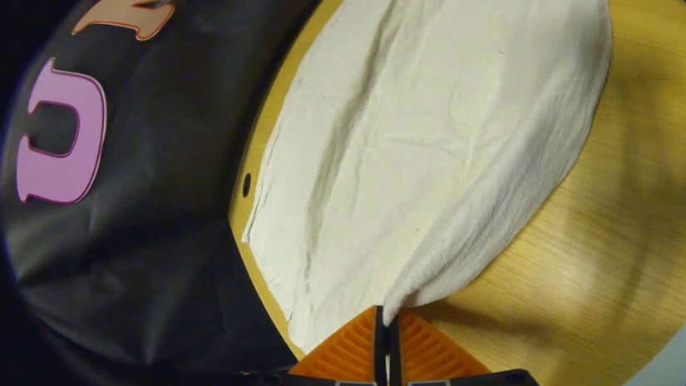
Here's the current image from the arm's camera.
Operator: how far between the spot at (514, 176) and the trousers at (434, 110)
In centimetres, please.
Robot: The distance is about 8.9 centimeters.
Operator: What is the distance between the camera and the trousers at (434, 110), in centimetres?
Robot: The depth is 17.7 centimeters.
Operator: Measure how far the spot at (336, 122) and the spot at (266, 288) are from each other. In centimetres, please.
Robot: Roughly 30.6 centimeters in a straight line.
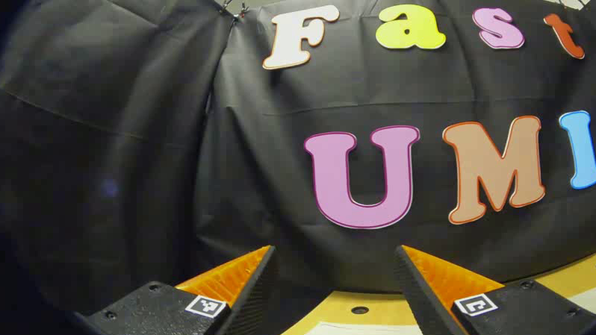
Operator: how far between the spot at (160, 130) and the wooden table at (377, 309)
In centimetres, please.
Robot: The distance is about 88.8 centimeters.
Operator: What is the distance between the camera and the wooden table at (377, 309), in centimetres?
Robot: The depth is 59.0 centimeters.
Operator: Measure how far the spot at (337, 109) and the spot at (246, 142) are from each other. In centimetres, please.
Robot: Roughly 29.6 centimeters in a straight line.
